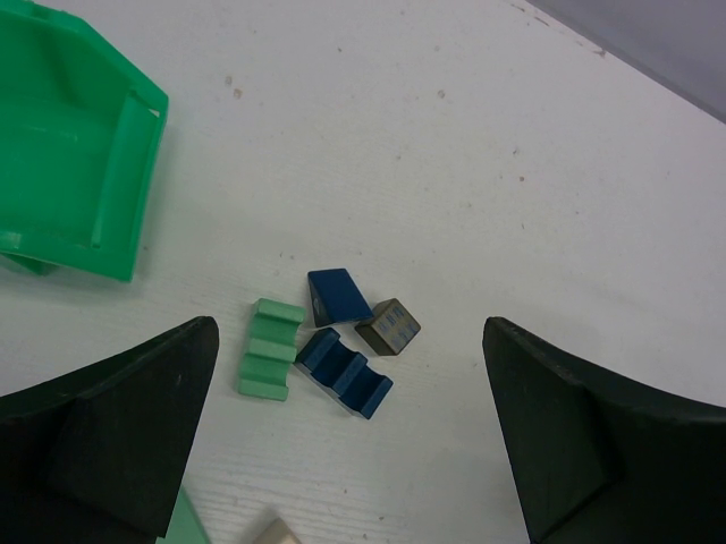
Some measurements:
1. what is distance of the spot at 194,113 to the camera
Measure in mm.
311 millimetres
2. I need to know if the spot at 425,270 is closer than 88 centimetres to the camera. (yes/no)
yes
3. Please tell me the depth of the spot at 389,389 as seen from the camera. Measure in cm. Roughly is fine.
30 centimetres
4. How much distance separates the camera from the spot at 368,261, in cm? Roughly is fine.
34 centimetres
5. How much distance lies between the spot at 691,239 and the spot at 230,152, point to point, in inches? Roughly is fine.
20 inches
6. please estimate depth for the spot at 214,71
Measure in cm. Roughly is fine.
32 centimetres
